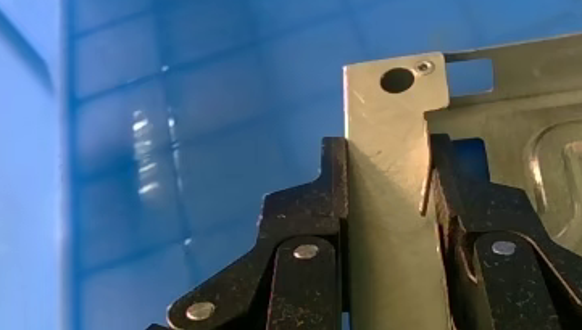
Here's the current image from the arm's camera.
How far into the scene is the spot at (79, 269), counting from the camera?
7.4 inches

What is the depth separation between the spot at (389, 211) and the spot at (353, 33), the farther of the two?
2.7 inches

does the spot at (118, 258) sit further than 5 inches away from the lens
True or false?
true

